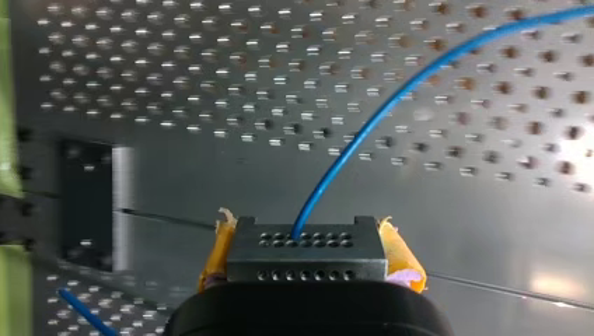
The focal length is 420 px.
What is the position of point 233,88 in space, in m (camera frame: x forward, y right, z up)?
(0.279, -0.043, 0.060)

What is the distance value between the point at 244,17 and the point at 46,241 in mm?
238

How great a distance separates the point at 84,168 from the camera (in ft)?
1.03

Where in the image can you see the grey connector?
(308, 259)

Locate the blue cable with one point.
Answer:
(391, 105)

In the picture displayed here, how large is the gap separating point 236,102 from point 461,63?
141 millimetres

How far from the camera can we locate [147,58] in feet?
0.95

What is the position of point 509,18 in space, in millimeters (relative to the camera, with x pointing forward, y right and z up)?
(234, 116, 89)

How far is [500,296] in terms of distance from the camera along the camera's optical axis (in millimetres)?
261

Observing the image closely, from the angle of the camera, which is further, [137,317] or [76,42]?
[137,317]

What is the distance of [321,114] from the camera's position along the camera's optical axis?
268 millimetres

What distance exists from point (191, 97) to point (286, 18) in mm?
83

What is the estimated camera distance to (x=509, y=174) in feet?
0.81

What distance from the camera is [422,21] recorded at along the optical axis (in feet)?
0.80

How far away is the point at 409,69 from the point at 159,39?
0.17 meters

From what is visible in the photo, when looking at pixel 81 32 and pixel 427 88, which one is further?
pixel 81 32

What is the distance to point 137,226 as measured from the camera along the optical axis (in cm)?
31.7

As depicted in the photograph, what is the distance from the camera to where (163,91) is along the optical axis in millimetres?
292

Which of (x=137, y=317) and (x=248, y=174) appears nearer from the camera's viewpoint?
(x=248, y=174)
